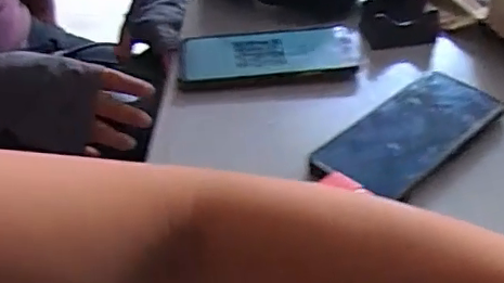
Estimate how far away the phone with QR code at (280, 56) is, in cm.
60.1
